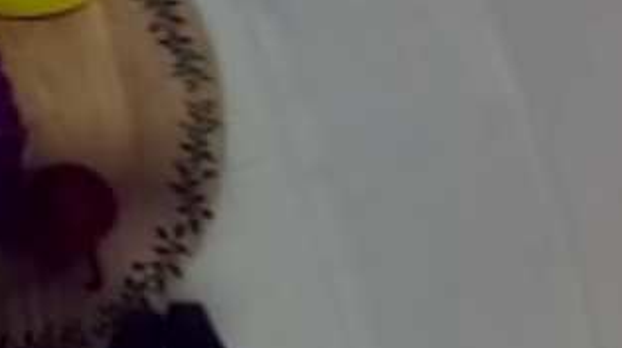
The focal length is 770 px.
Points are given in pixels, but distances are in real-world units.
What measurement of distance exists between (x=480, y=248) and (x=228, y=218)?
17.6 centimetres

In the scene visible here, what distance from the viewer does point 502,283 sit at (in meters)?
0.50

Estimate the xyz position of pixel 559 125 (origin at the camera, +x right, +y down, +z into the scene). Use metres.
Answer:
(0.178, -0.033, 0.528)

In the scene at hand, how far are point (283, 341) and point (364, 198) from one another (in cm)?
10.1

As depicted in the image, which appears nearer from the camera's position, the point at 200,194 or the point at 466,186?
the point at 200,194

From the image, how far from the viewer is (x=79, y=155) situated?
15.54 inches

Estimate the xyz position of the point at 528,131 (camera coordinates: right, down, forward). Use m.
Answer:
(0.157, -0.029, 0.537)

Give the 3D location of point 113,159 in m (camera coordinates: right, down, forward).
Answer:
(-0.105, -0.008, 0.401)

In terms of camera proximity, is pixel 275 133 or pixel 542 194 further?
pixel 542 194

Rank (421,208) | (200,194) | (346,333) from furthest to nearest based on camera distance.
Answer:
(421,208) → (346,333) → (200,194)

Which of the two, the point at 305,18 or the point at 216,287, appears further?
the point at 305,18

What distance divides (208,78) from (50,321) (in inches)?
6.30

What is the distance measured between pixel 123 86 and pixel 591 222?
13.04 inches

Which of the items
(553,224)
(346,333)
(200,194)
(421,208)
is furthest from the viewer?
(553,224)

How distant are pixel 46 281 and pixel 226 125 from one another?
131 millimetres

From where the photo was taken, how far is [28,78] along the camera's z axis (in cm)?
39.2

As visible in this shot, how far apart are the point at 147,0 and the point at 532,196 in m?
0.29

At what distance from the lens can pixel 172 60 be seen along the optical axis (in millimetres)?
423

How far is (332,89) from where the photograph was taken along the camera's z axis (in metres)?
0.47

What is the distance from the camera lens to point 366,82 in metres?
0.49

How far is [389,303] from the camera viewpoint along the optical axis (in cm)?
46.2

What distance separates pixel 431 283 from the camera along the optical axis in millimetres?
478

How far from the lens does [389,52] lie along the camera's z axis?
1.635 ft
